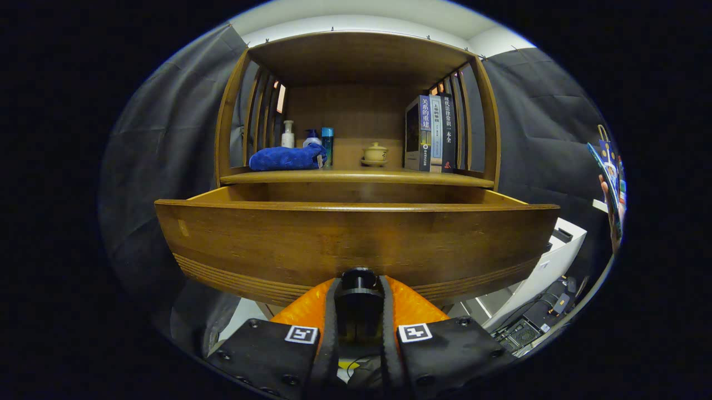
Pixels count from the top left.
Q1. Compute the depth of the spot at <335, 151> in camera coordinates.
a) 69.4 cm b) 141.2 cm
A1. a

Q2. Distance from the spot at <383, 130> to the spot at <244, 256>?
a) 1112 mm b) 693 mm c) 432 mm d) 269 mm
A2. b

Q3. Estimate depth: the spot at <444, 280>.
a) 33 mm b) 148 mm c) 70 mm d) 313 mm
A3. b

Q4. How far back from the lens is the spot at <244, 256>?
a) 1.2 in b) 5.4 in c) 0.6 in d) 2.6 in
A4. b

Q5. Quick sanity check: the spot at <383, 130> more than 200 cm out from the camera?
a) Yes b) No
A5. b

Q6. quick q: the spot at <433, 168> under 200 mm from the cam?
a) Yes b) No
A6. b

